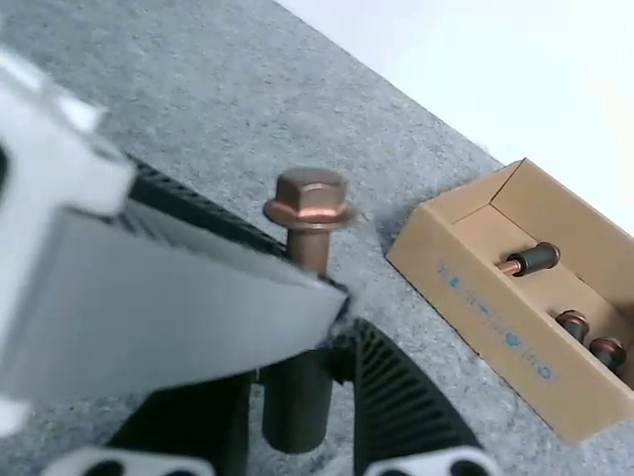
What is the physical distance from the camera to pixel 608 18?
0.360m

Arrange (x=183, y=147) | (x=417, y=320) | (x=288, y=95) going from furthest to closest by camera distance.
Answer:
(x=288, y=95), (x=183, y=147), (x=417, y=320)

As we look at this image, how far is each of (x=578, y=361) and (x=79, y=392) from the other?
0.235 metres

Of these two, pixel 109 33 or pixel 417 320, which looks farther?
pixel 109 33

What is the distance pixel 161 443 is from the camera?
3.01 inches

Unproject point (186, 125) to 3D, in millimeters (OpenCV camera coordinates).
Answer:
(-105, -84, 333)

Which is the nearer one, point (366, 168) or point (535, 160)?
point (366, 168)

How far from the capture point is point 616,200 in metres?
0.405

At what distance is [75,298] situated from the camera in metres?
0.048

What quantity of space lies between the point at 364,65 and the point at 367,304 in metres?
0.352

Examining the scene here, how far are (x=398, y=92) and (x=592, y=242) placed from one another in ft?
0.857

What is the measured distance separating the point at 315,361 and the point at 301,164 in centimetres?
25.0

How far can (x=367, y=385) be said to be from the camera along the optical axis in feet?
0.321

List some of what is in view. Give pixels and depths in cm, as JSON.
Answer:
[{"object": "sleeve", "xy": [295, 405], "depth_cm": 11.7}]

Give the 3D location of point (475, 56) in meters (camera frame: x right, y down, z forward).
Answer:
(0.145, -0.180, 0.441)

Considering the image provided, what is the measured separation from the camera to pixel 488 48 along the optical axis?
0.431 m

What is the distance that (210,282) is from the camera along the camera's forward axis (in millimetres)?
61

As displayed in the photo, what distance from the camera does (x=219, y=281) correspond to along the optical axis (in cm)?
6.2
